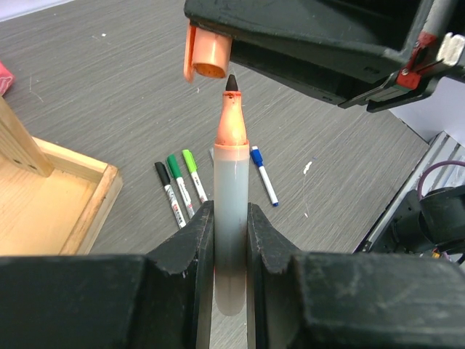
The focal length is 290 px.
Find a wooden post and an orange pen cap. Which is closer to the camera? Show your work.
Wooden post: at (18, 147), depth ~ 32.3 cm
Orange pen cap: at (207, 52), depth ~ 11.4 cm
Compare the depths: 11.4 < 32.3
Closer to the camera: orange pen cap
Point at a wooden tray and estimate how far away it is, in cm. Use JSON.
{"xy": [59, 195], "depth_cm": 38.8}
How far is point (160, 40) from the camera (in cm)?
56.5
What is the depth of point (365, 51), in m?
0.09
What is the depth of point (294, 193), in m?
0.48
